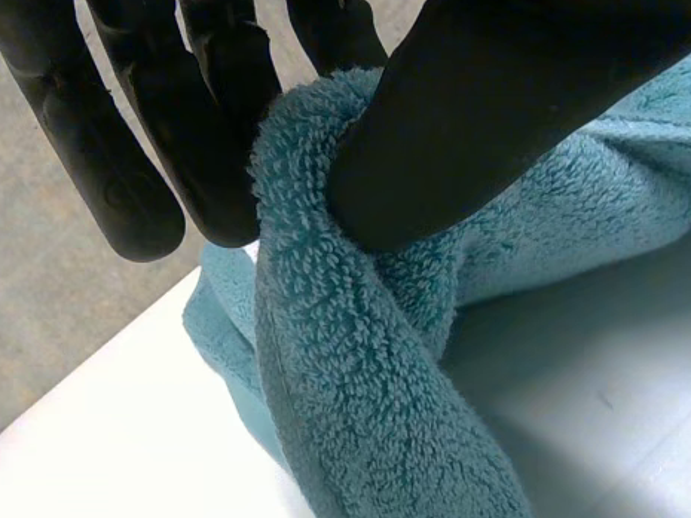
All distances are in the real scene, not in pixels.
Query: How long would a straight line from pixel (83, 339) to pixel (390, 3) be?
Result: 522 mm
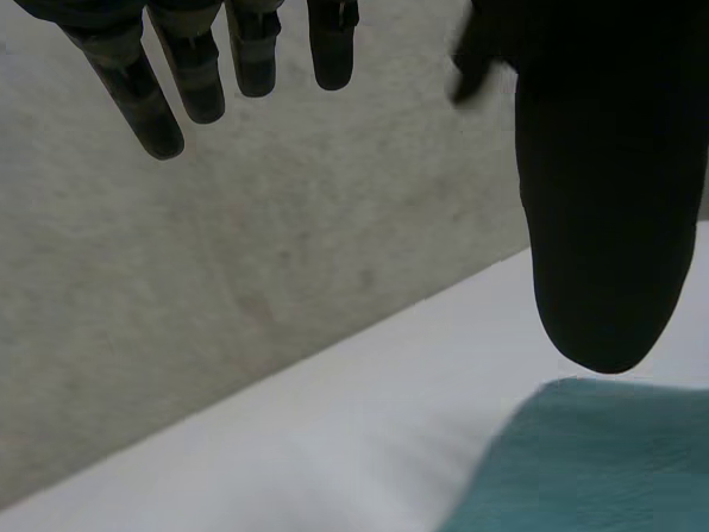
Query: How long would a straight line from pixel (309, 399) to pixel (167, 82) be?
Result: 434 mm
